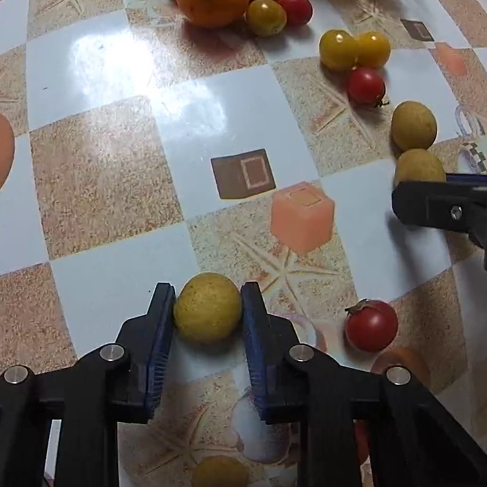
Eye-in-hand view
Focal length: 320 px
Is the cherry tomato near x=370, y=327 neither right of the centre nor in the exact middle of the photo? no
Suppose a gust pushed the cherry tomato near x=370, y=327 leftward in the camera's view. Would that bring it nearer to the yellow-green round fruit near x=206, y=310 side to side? yes
